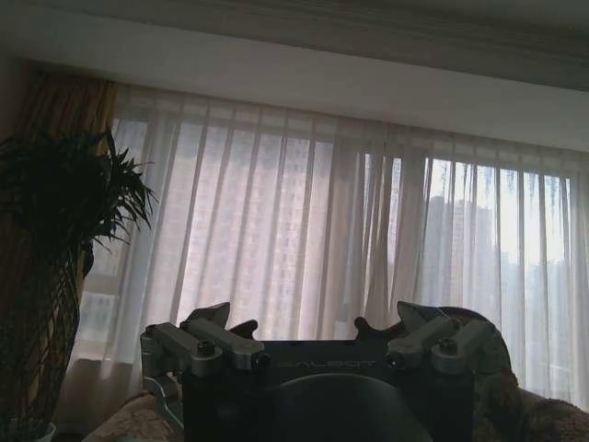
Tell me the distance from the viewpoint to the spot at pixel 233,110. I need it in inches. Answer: I'd say 102.4 inches.
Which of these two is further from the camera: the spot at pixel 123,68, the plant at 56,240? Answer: My answer is the spot at pixel 123,68.
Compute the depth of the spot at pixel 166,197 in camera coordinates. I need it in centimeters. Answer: It's 246.6 centimeters away.
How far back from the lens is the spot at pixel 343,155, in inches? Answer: I'd say 102.9 inches.
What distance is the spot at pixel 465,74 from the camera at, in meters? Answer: About 1.810 meters from the camera.
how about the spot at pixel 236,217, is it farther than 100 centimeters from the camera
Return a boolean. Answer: True
